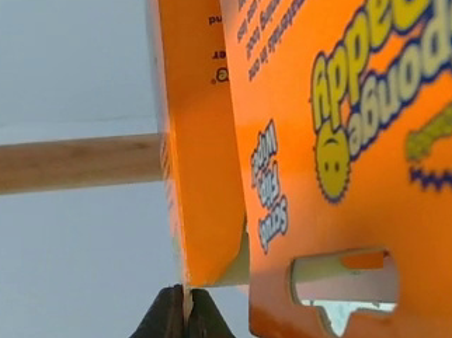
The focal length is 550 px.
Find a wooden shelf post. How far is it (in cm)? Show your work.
Location: (55, 163)
Opposite edges: (54, 140), (57, 189)
Size in pixels = sqrt((57 - 54)^2 + (189 - 140)^2) = 49 px
Real size ≈ 2.9 cm
Depth = focal length * real size / size in pixels = 550 * 2.9 / 49 = 32.6 cm
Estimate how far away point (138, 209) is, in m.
0.787
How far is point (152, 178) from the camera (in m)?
0.336
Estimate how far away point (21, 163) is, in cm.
31.7
